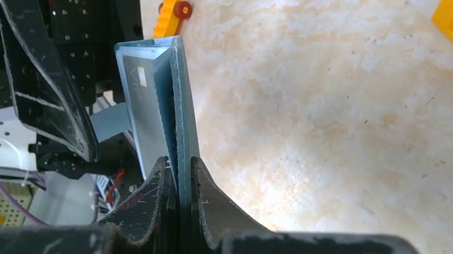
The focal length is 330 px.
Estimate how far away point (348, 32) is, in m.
0.31
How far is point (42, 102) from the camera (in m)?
0.22
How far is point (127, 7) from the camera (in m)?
0.23
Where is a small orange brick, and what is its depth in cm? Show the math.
Pixel: (171, 11)
Edge pixels: (159, 10), (180, 25)
Apparent size = sqrt((180 - 159)^2 + (25 - 10)^2) = 26 px
Real size: about 4.0 cm
Distance = focal length * real size / apparent size = 330 * 4.0 / 26 = 50.8 cm
